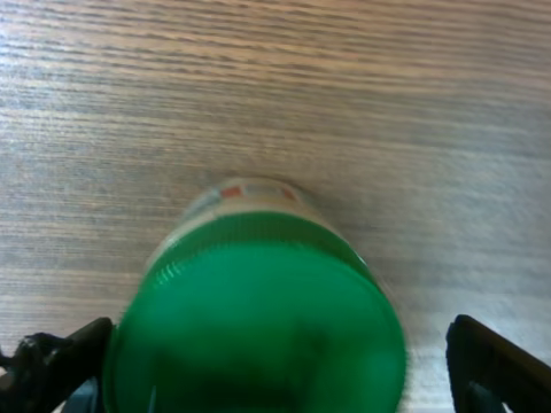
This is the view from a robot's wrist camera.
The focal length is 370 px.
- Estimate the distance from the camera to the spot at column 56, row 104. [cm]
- Approx. 14.4 centimeters
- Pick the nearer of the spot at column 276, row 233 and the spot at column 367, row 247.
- The spot at column 276, row 233
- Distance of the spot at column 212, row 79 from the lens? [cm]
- Approx. 14.5 centimeters
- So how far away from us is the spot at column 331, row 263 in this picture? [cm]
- Approx. 7.1 centimeters
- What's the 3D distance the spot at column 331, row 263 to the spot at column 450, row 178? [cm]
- Approx. 11.2 centimeters
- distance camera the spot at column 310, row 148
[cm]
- Approx. 15.3 centimeters
